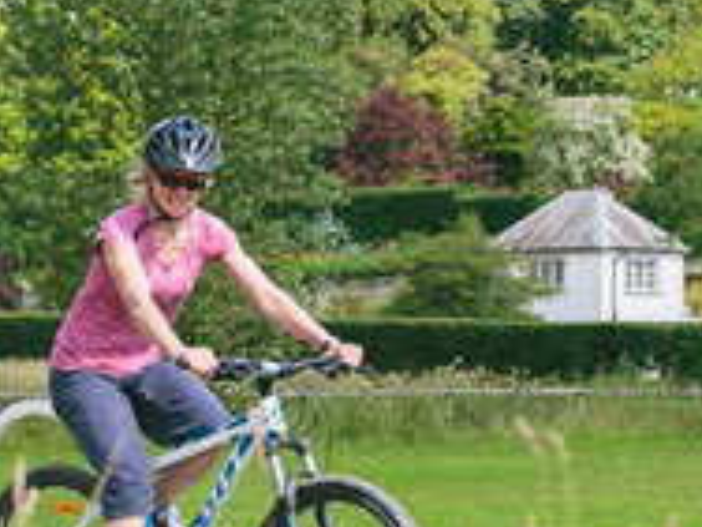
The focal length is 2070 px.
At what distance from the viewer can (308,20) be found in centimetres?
4228

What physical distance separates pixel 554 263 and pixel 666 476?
3375 cm

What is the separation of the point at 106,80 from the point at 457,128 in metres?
40.4

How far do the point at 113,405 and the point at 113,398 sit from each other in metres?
0.03

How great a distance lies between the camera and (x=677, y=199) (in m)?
63.7

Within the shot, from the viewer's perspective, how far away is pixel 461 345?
40.0 m

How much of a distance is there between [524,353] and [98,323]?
32790 mm

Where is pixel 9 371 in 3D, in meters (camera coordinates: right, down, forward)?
(-5.25, 1.67, 32.05)

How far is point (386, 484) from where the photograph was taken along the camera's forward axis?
22653 millimetres

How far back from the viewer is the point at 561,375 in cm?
3829

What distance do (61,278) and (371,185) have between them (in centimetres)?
3495

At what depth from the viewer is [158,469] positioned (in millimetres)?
7060

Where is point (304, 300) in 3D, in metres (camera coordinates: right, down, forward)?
(-0.94, 0.76, 42.28)

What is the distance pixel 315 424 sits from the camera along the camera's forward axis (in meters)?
27.0

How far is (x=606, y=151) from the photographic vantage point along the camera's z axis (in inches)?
2857

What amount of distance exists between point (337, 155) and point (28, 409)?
2601 inches

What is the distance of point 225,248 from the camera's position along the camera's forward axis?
693cm

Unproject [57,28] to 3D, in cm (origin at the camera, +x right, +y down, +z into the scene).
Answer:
(-548, -440, 3895)
